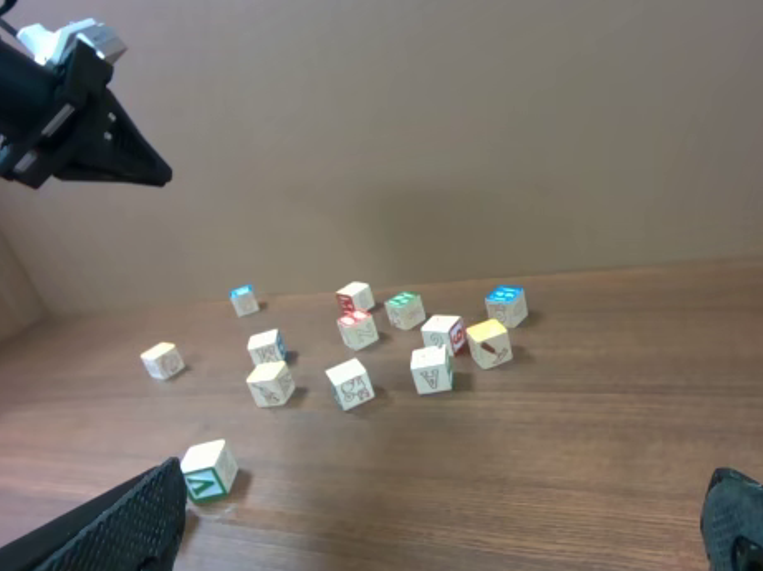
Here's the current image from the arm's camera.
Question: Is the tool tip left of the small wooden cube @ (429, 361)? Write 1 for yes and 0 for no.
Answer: 0

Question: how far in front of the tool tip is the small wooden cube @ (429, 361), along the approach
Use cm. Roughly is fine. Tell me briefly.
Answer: Estimated 32 centimeters.

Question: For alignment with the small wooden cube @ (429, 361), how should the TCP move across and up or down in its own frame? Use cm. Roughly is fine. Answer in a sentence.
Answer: Shift 2 centimeters left and 17 centimeters down.

